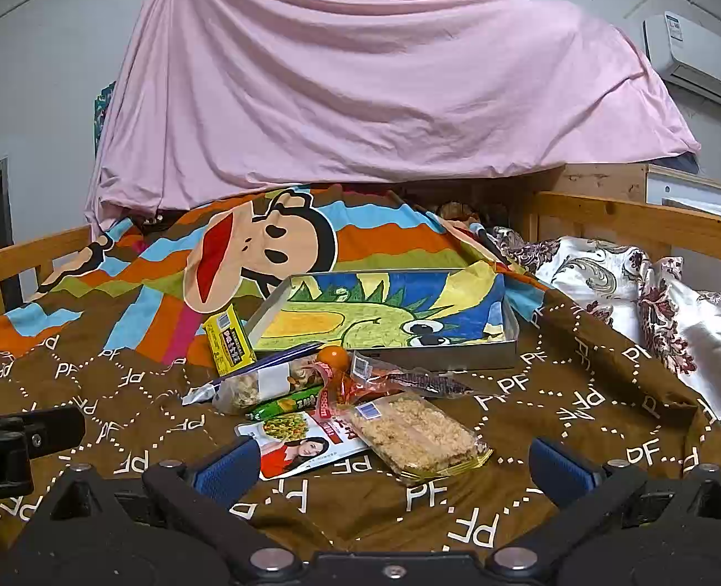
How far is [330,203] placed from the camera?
87.3 centimetres

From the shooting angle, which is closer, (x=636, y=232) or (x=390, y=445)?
(x=390, y=445)

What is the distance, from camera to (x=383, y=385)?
0.375m

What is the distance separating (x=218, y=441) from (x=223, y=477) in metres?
0.249

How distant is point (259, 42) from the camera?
0.943 metres

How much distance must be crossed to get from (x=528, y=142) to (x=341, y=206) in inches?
17.04

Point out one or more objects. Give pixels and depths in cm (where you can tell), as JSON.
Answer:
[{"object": "yellow packet", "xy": [229, 341], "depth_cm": 48.7}, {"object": "shallow grey box", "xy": [445, 355], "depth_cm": 44.6}, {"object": "white pouch", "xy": [307, 442], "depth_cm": 32.7}, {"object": "orange ball", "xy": [333, 356], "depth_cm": 40.8}, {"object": "clear-wrapped rice cracker bar", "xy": [418, 436]}, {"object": "blue-edged clear bag", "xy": [268, 381]}]

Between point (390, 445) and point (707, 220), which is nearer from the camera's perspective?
point (390, 445)

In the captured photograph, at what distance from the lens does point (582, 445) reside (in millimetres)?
258

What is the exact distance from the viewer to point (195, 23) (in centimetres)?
99.8

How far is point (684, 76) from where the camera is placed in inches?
42.98

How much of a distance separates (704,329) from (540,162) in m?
0.613

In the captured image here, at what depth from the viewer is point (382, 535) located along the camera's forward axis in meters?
0.233

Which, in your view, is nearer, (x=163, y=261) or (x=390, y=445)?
(x=390, y=445)

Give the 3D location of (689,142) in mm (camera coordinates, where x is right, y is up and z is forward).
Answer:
(726, 372, 677)

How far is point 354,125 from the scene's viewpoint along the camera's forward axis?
91.7 centimetres

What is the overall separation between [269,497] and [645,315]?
0.393 m

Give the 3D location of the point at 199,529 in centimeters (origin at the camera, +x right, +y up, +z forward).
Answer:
(-2.9, -4.0, 6.0)
